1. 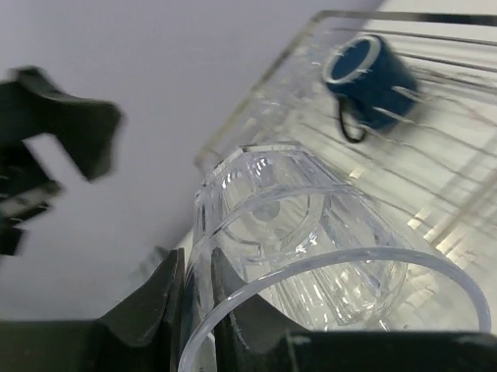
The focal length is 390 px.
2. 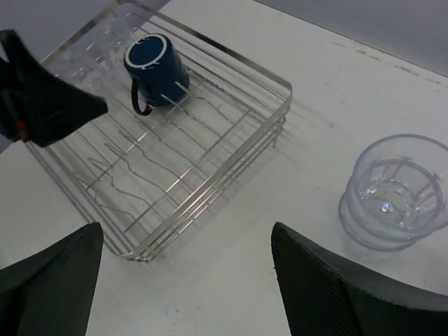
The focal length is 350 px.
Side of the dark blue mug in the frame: left.
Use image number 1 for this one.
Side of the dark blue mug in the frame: right.
